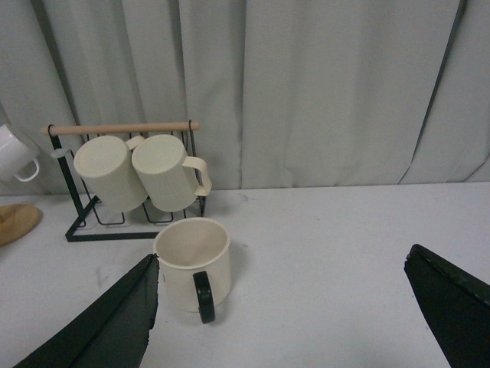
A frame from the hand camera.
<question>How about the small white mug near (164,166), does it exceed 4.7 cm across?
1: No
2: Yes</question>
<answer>2: Yes</answer>
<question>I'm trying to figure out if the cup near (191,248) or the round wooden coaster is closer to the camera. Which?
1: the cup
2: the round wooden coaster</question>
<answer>1: the cup</answer>
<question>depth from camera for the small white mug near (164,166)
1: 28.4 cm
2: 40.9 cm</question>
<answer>2: 40.9 cm</answer>
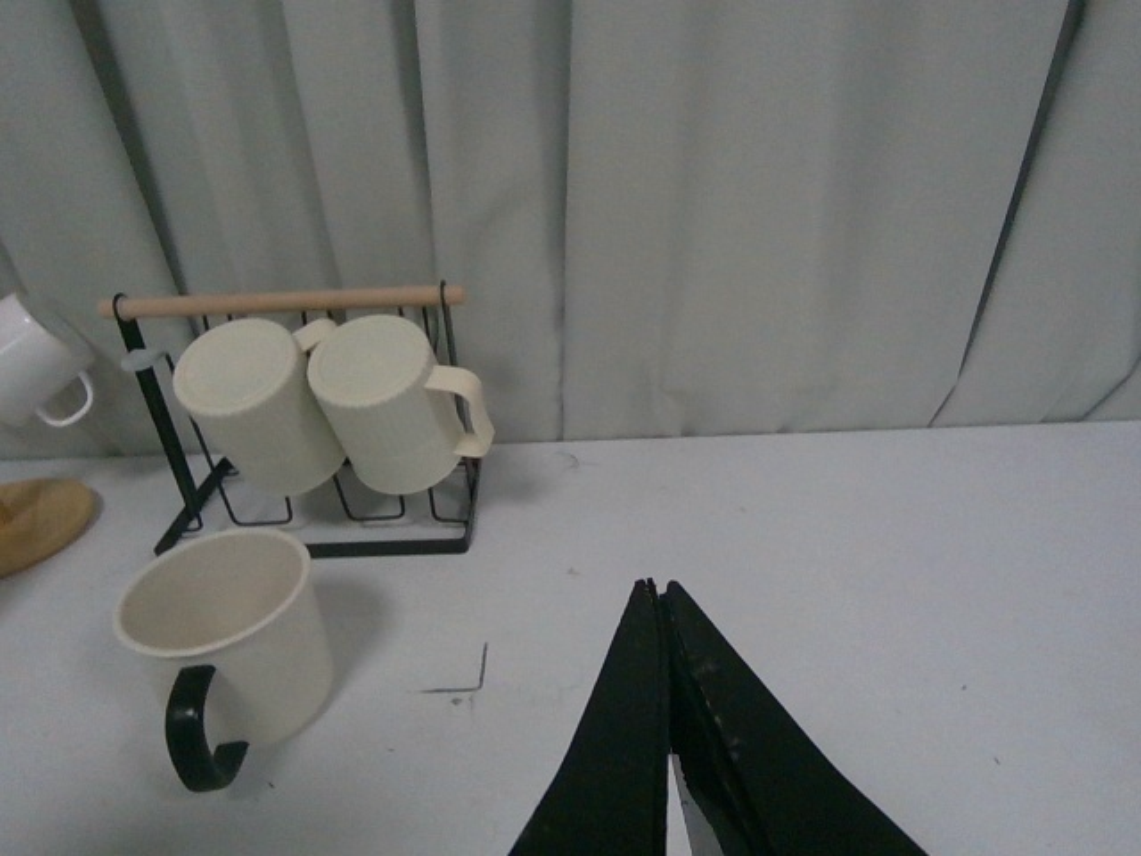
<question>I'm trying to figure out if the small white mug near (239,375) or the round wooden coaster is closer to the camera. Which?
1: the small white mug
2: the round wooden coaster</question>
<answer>1: the small white mug</answer>
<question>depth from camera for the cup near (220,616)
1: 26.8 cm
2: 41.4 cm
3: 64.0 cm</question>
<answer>2: 41.4 cm</answer>
